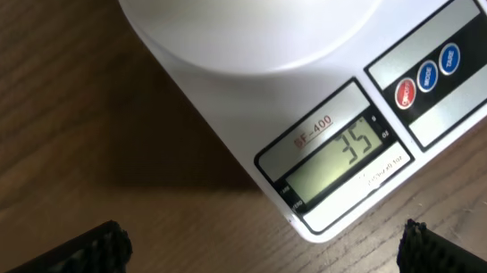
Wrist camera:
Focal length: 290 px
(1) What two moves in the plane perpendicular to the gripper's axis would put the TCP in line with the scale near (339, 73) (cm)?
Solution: right by 3.7 / up by 3.8
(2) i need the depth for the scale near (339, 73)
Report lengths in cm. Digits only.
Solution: 14.7
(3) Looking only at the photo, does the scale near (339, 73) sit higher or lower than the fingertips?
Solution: higher
